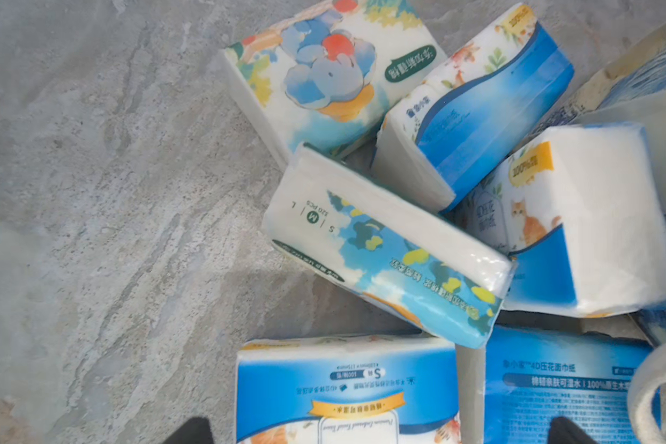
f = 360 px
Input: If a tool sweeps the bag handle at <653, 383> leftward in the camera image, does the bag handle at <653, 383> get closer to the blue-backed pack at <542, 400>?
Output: Yes
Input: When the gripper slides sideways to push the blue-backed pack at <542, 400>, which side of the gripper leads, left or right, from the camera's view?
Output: Right
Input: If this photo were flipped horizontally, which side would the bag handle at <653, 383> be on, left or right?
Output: Left
